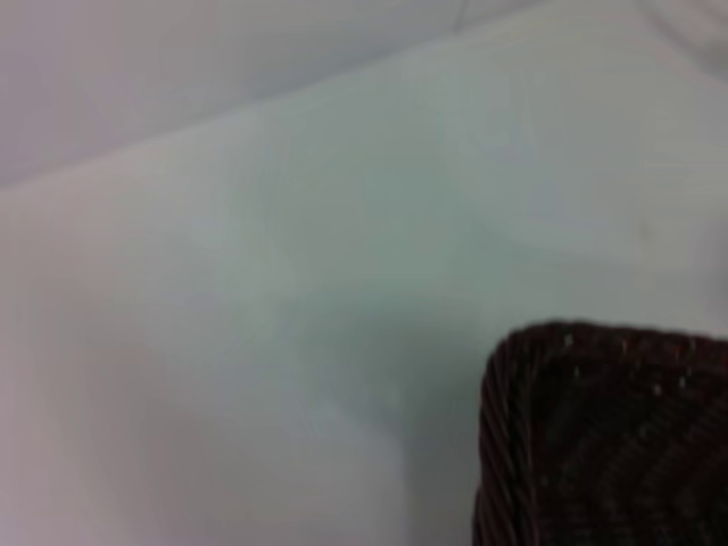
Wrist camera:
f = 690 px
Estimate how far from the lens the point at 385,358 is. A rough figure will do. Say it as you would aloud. Thirteen inches
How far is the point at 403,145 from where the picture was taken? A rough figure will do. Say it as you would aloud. Sixteen inches
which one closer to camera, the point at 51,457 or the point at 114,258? The point at 51,457
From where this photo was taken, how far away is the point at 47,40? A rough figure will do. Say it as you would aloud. Twelve inches
